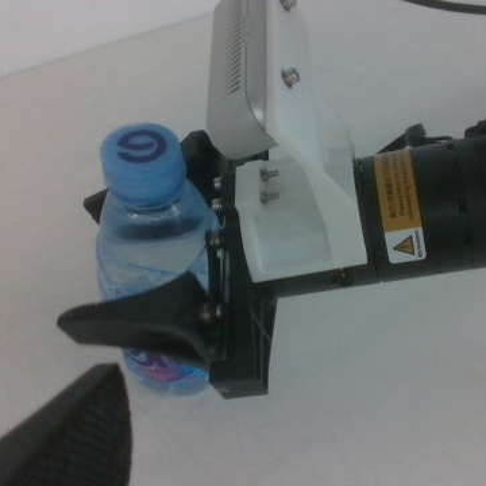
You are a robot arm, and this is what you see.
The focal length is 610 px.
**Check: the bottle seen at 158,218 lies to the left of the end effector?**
Yes

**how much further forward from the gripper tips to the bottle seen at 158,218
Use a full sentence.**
In the pointing direction, the distance still to close between the jaws and the bottle seen at 158,218 is 13.6 cm.

